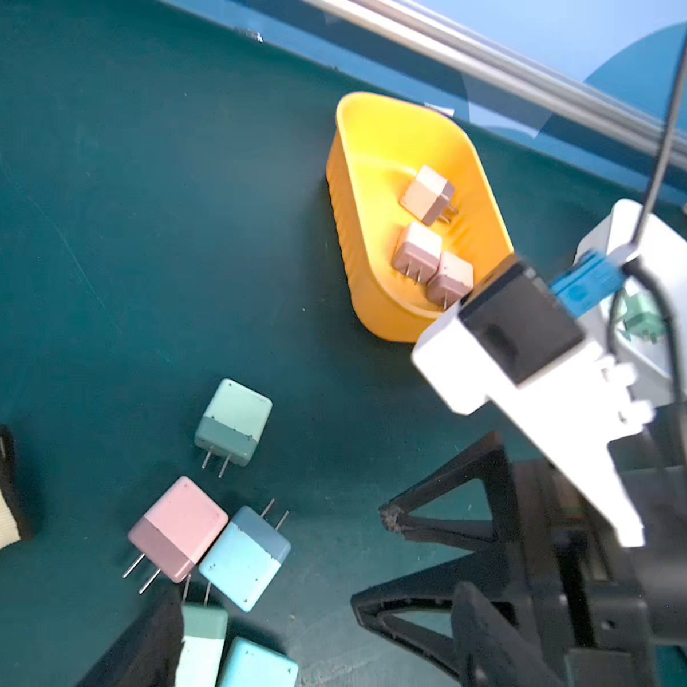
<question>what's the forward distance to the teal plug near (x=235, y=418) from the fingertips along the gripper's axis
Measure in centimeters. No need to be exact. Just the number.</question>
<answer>15</answer>
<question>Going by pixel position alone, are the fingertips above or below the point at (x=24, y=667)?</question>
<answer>above</answer>
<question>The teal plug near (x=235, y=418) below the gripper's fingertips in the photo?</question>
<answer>no</answer>
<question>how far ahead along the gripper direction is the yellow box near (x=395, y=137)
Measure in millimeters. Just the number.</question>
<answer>417</answer>
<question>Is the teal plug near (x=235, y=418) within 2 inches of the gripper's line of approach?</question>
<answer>no</answer>
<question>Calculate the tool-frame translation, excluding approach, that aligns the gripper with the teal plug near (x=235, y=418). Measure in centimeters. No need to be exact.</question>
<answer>6 left, then 6 down</answer>
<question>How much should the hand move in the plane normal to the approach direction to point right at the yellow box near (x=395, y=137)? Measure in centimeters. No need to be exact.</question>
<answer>8 right, then 10 up</answer>
